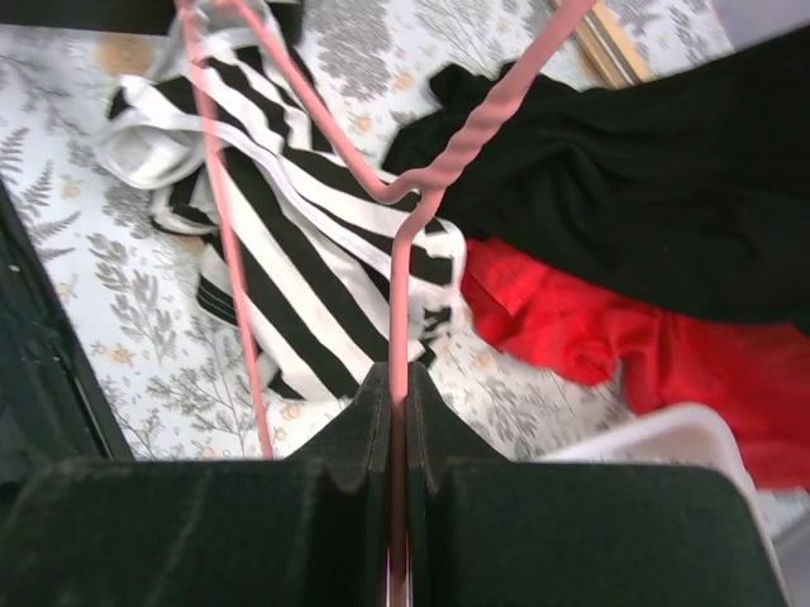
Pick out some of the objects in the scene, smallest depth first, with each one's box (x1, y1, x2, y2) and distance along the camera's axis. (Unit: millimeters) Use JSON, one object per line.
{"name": "black and white striped cloth", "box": [96, 5, 466, 401], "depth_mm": 330}
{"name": "black cloth", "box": [383, 28, 810, 331], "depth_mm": 360}
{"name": "white plastic bin", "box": [542, 403, 781, 579], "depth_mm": 368}
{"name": "red cloth", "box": [462, 239, 810, 488], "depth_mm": 389}

